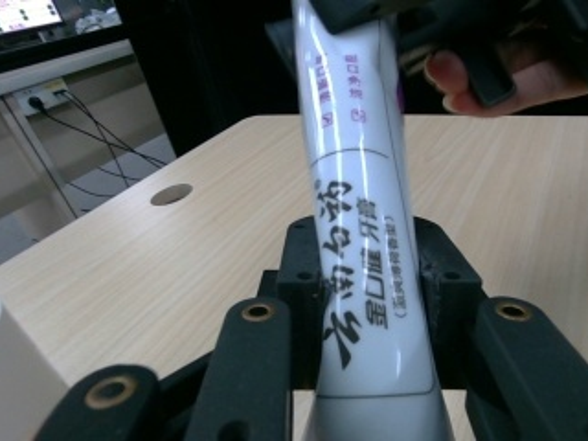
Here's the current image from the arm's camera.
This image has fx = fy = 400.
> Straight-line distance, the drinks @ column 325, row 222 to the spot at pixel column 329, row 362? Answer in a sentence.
I don't see any drinks in this image.
